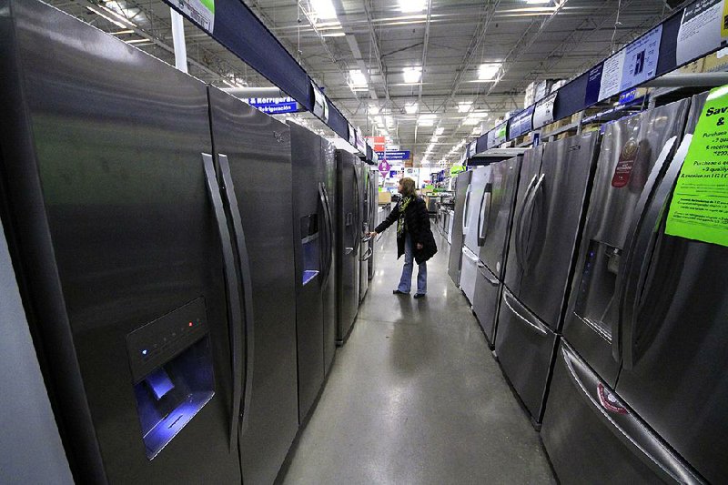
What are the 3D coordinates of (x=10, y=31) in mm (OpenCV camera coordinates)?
(-538, -321, 419)

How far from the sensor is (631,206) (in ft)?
3.81

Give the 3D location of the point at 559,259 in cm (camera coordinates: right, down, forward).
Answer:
(117, 10, 165)

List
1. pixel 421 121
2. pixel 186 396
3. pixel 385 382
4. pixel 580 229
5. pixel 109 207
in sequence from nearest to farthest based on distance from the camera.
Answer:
pixel 109 207, pixel 186 396, pixel 580 229, pixel 385 382, pixel 421 121

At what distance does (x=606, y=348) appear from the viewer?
1.23m

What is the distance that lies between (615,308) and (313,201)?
5.16ft

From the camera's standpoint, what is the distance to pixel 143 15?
5.39 meters

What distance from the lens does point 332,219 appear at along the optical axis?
223 centimetres

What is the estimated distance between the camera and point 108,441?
1.93 feet

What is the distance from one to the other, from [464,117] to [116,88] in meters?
12.4

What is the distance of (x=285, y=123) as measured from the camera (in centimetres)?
139

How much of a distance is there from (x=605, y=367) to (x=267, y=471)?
5.27 ft

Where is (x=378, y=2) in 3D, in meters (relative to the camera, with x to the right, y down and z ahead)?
(0.24, -4.06, 4.64)

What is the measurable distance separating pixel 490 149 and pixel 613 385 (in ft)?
14.2

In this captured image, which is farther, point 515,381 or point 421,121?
point 421,121

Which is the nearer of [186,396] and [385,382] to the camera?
[186,396]

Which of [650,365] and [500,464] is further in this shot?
[500,464]

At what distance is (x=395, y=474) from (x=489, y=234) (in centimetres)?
224

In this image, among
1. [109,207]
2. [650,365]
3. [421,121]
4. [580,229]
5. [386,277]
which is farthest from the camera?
[421,121]

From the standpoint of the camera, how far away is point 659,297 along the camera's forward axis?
983 millimetres

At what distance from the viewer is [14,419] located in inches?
18.9

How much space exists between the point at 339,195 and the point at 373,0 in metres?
4.21

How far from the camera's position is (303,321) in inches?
66.1
